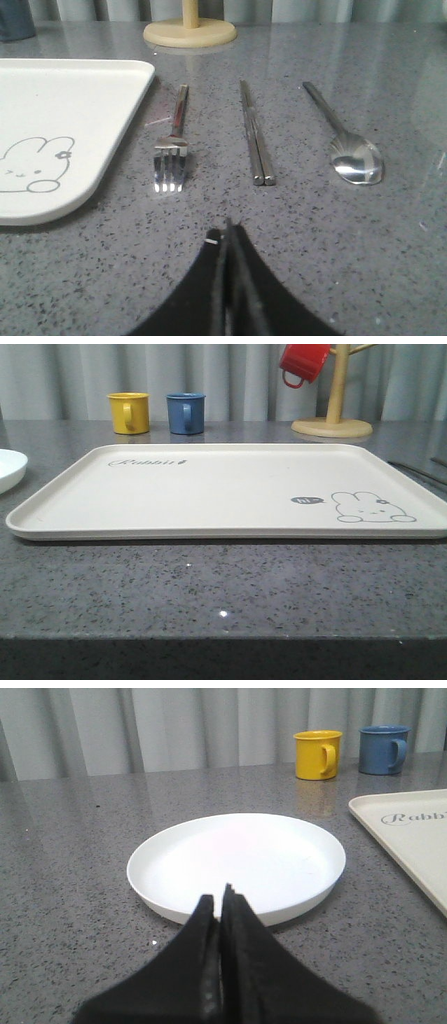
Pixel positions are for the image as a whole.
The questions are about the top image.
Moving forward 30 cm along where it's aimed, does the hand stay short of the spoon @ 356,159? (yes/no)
No.
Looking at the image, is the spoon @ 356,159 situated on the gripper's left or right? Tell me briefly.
Horizontally, the spoon @ 356,159 is offset from the gripper to the right.
